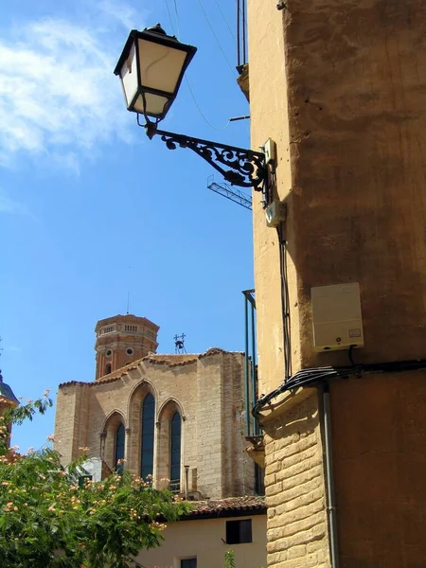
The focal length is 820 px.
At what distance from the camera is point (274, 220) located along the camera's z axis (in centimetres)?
578

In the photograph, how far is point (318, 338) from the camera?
5148mm

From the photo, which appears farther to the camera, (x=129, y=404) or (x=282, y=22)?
(x=129, y=404)

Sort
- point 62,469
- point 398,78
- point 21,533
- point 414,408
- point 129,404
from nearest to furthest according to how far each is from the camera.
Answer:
point 414,408 < point 398,78 < point 21,533 < point 62,469 < point 129,404

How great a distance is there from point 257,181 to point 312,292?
114 centimetres

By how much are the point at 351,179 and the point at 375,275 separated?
729 millimetres

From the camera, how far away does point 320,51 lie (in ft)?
19.8

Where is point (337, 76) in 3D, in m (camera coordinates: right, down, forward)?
(0.90, -1.51, 5.94)

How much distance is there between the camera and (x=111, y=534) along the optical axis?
40.0 feet

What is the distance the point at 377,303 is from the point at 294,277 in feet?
1.94

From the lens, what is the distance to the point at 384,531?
184 inches

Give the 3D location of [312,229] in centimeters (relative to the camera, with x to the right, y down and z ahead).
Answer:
(68, -37, 558)

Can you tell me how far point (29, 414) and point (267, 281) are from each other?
9249mm

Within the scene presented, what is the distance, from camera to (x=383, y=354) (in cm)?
515

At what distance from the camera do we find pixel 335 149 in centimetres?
575

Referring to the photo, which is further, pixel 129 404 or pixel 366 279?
pixel 129 404

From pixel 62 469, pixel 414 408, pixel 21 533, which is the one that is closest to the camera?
pixel 414 408

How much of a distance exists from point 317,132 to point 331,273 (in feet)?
3.57

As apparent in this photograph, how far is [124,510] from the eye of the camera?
1291 centimetres

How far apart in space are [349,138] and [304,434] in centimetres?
208

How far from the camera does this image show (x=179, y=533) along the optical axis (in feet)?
71.6

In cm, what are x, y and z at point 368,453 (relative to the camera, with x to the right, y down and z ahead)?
(93, 101, 489)

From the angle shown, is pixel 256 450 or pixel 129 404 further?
pixel 129 404
